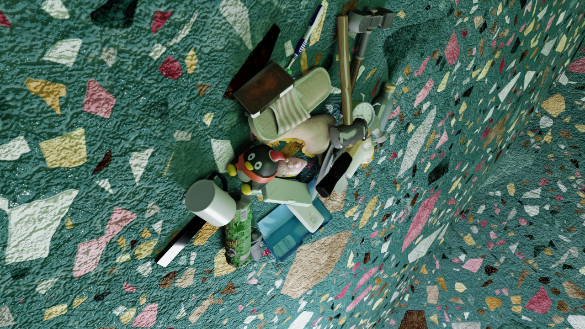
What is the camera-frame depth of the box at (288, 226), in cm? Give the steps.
Opposite edges: (265, 245), (321, 201)
Actual span parallel to the image plane ≈ 21.8 cm
Apparent span = √((321 − 265)² + (245 − 201)²) = 71 px
Focal length ≈ 420 px
Depth = focal length × actual span / apparent span = 420 × 21.8 / 71 = 129.0 cm
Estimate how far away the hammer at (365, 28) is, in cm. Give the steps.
Opposite edges: (391, 11), (347, 91)
Actual span parallel to the image plane ≈ 24.5 cm
Apparent span = √((391 − 347)² + (91 − 11)²) = 91 px
Depth = focal length × actual span / apparent span = 420 × 24.5 / 91 = 113.1 cm
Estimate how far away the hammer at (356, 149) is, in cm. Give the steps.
Opposite edges: (378, 118), (315, 186)
Actual span parallel to the image plane ≈ 26.3 cm
Apparent span = √((378 − 315)² + (186 − 118)²) = 93 px
Depth = focal length × actual span / apparent span = 420 × 26.3 / 93 = 118.8 cm
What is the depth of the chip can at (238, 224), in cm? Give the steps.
Opposite edges: (238, 190), (236, 267)
Actual span parallel to the image plane ≈ 19.8 cm
Apparent span = √((238 − 236)² + (267 − 190)²) = 77 px
Depth = focal length × actual span / apparent span = 420 × 19.8 / 77 = 108.0 cm
